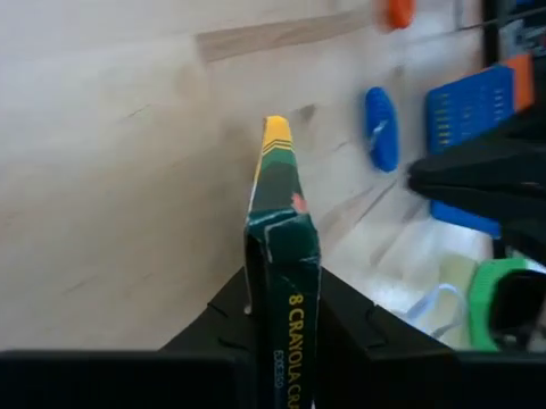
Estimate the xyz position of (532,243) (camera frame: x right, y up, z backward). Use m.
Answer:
(0.094, -0.014, -0.140)

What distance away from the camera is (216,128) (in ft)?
0.490

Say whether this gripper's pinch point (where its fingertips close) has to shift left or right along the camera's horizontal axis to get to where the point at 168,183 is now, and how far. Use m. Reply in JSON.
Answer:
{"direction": "left", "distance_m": 0.040}

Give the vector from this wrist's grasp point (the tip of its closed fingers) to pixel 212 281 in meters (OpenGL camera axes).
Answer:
(-0.027, -0.011, -0.040)

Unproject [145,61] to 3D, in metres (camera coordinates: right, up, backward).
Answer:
(-0.044, 0.049, -0.122)

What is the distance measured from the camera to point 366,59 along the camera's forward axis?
25.5 cm

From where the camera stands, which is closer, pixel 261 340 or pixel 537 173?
pixel 261 340

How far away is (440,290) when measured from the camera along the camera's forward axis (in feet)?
1.352

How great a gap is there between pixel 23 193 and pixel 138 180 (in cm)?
3.5

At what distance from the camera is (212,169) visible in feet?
0.485

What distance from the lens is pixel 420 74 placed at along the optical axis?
34.1 cm

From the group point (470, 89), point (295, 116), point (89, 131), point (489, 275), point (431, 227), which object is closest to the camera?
point (89, 131)

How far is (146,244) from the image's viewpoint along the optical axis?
0.125 m

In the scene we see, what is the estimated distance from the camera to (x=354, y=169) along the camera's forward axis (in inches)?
9.65

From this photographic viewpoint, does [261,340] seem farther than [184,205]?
No

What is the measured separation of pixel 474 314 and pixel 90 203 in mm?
544

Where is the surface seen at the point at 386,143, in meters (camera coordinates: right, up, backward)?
(0.078, 0.042, -0.263)

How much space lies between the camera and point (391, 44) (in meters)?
0.288

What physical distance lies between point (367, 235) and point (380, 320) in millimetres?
200

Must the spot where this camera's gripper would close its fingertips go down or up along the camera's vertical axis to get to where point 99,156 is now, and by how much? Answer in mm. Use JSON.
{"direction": "up", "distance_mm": 35}

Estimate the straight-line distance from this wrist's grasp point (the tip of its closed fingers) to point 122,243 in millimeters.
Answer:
53

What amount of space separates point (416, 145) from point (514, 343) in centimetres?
19.5

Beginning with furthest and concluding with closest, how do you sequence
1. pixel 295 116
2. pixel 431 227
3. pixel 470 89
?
pixel 431 227 > pixel 470 89 > pixel 295 116

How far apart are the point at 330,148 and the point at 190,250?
0.115 m

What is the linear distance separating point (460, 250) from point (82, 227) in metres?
0.470

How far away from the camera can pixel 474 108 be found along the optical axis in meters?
0.330

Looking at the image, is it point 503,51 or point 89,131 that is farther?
point 503,51
